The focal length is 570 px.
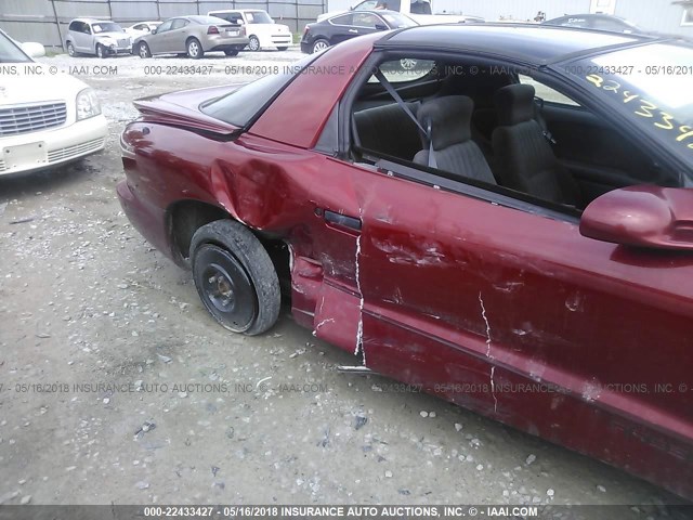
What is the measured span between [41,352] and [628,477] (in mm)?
2794

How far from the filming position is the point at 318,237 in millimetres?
2379

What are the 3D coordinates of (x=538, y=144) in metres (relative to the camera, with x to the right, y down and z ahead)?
(0.92, -0.55, 2.71)

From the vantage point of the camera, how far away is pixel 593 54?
208cm

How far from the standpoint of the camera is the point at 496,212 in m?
1.92

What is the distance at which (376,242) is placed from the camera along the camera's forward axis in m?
2.15

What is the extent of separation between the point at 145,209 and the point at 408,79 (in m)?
1.71

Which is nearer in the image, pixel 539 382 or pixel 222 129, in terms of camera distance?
pixel 539 382

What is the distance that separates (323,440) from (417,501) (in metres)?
0.48

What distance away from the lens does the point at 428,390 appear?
225 centimetres

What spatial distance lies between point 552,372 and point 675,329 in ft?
1.36

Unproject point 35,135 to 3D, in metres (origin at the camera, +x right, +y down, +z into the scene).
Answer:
(-2.69, -1.07, 4.90)

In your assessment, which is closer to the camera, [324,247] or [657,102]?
[657,102]

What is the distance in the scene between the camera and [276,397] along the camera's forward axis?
2623 mm

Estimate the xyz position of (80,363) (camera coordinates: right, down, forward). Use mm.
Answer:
(-1337, 520, 2854)

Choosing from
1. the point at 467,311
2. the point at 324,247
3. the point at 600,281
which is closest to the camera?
the point at 600,281

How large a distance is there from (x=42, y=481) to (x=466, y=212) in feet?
6.22

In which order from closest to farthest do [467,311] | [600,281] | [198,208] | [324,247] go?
[600,281] → [467,311] → [324,247] → [198,208]

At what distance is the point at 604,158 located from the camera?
9.82 feet

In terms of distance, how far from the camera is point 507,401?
203cm

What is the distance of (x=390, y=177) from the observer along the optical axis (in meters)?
2.18

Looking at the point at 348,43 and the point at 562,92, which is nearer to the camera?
the point at 562,92

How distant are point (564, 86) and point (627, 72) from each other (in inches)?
12.1
